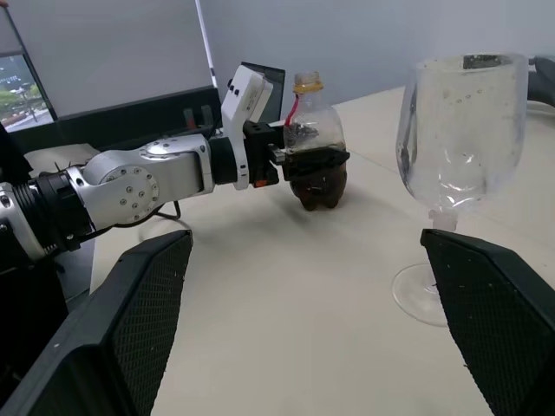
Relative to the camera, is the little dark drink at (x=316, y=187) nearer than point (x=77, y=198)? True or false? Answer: False
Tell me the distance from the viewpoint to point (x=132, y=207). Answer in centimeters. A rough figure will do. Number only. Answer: 31
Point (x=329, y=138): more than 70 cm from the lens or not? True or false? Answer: False
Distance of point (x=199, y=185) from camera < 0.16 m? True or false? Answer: False
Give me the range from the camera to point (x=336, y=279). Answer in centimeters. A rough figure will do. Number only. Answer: 32
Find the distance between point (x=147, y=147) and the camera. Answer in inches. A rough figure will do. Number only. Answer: 13
